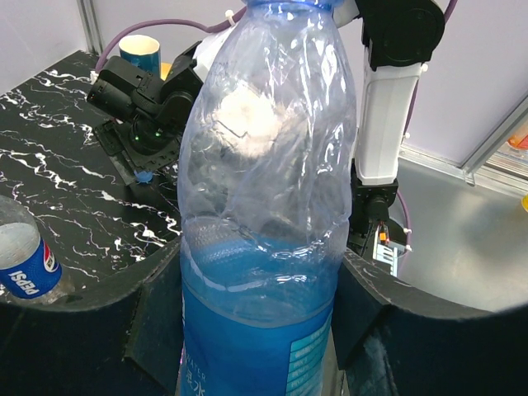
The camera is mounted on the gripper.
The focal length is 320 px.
Using the camera axes x right, y up, z backward, what are the x, y, z coordinates of the translucent blue bottle in inches?
Answer:
(0.0, 0.0, -3.5)
What are the components, in inches, of the vector that starts at the fingertips and ends at the blue-red label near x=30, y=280? Use camera axes x right, y up, z backward.
Answer:
(-10.2, -2.7, -8.1)
